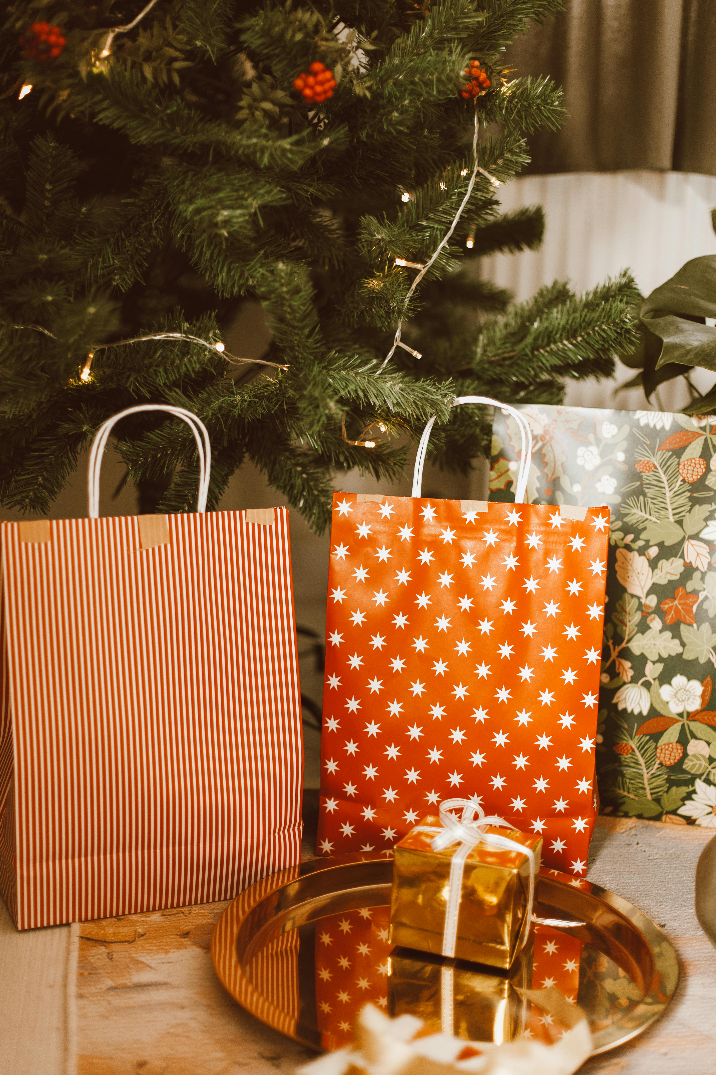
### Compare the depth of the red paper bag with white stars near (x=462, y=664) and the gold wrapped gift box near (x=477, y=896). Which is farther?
the red paper bag with white stars

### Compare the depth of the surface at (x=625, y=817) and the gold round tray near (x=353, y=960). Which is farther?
the surface at (x=625, y=817)

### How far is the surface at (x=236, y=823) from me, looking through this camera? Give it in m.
0.731 meters

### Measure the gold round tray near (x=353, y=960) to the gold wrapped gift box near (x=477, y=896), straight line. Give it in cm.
9.5 centimeters

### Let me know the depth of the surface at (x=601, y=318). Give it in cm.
83.5 centimeters

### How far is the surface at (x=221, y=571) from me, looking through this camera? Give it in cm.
72.8 centimeters

